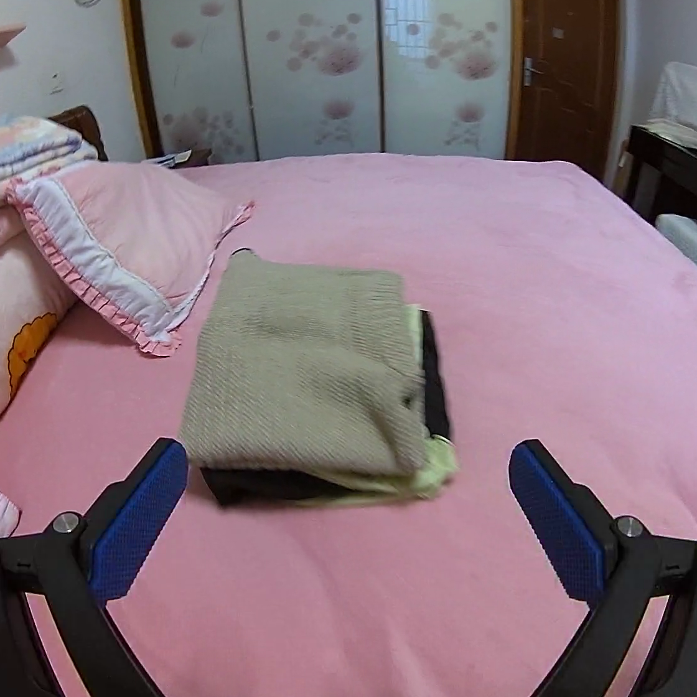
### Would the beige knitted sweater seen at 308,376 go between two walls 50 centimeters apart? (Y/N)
Y.

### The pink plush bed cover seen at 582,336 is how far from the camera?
50.9 centimeters.

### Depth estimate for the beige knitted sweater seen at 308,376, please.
36.8 centimeters.

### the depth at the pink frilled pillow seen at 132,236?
61.6 centimeters.

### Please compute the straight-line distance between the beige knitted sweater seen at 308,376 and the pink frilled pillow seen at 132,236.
48.8 centimeters.

